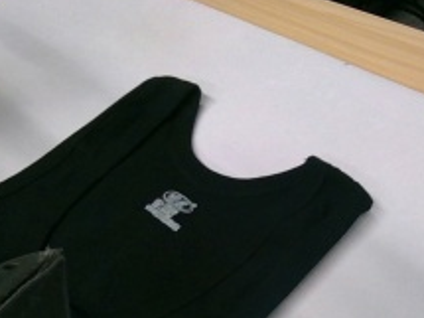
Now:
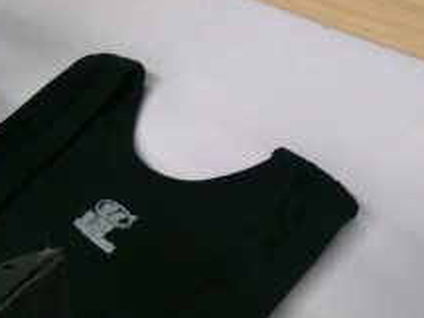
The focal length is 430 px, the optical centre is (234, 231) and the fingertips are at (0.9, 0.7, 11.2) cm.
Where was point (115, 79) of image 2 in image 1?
[176, 97]
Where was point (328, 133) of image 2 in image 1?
[349, 146]
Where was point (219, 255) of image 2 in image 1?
[264, 234]
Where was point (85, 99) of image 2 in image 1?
[153, 112]
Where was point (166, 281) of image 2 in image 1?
[222, 252]
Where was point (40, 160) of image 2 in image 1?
[116, 158]
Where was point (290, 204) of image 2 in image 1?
[320, 198]
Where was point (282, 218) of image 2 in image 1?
[314, 208]
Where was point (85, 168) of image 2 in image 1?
[153, 166]
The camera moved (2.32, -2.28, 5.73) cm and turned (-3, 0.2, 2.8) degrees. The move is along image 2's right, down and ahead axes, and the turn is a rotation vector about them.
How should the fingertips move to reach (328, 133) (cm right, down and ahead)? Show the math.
In image 1: (349, 146)
Lens distortion: small
Corrected for the turn = (349, 146) rotated by (3, -0.2, -2.8) degrees = (344, 117)
Parallax in x = 344 - 328 = 16 px
Pixels from centre = 344 - 234 = 110 px
Depth = (focal length × move right - pixels from centre × move ahead) / parallax = (430 × 2.32 - 110 × 5.73) / 16 = (997.6 - 630.3) / 16 = 367.3 / 16 = 23.0 cm
Right of the camera = (x - centre x) × depth / focal length = (328 - 234) × 23.0 / 430 = 5.0 cm
Down from the camera = (y - centre y) × depth / focal length = (133 - 231) × 23.0 / 430 = -5.2 cm
From the fingertips = (right, down, depth) - fingertips = (5.0, -5.2, 23.0) - (0.9, 0.7, 11.2) = (4.1, -5.9, 11.8) cm
Between the fingers? no
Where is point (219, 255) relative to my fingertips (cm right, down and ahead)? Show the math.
In image 1: (264, 234)
Lens distortion: small
Corrected for the turn = (264, 234) rotated by (3, -0.2, -2.8) degrees = (262, 210)
Parallax in y = 210 - 255 = -45 px
Pixels from centre = 210 - 231 = -21 px
Depth = (focal length × move down - pixels from centre × move ahead) / parallax = (430 × (-2.28) - (-21) × 5.73) / (-45) = (-980.4 - (-120.33)) / (-45) = -860.07 / (-45) = 19.1 cm
Right of the camera = (x - centre x) × depth / focal length = (219 - 234) × 19.1 / 430 = -0.7 cm
Down from the camera = (y - centre y) × depth / focal length = (255 - 231) × 19.1 / 430 = 1.1 cm
From the fingertips = (right, down, depth) - fingertips = (-0.7, 1.1, 19.1) - (0.9, 0.7, 11.2) = (-1.6, 0.4, 7.9) cm
Between the fingers? no
